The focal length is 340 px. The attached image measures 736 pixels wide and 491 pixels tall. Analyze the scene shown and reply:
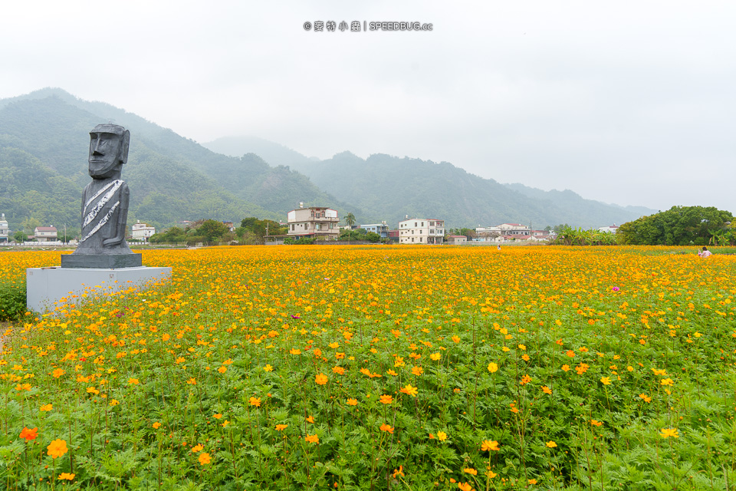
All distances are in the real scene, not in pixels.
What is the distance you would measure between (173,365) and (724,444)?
4.67 metres

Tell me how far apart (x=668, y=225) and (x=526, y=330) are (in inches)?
1594

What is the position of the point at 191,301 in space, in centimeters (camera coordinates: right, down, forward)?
(-312, 100, 593)

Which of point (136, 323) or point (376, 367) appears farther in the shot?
point (136, 323)

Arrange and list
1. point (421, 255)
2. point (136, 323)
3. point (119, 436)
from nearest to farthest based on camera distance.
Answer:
point (119, 436) < point (136, 323) < point (421, 255)

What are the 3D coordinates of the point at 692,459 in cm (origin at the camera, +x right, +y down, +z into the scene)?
(207, 136, 214)

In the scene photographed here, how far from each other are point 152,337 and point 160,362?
0.80 m

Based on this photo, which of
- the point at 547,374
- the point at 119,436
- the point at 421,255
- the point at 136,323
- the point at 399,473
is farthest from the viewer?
the point at 421,255

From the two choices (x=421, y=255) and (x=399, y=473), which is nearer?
(x=399, y=473)

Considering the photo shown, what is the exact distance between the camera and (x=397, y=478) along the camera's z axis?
2277 millimetres

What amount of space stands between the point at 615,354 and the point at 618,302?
7.73 feet

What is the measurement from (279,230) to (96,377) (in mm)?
61312

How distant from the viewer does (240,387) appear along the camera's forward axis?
280cm

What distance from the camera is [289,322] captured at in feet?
14.7

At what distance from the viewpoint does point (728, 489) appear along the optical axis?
6.13ft

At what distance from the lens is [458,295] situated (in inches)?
239

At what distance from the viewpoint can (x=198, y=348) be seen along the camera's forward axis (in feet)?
11.9

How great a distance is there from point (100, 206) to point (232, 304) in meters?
6.22

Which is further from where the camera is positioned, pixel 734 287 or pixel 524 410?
pixel 734 287

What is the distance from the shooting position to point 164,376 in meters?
3.39

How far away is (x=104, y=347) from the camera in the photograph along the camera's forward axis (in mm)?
4062

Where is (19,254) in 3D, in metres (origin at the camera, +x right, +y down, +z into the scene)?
(-19.39, 0.49, 18.66)

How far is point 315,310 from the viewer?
16.9 ft
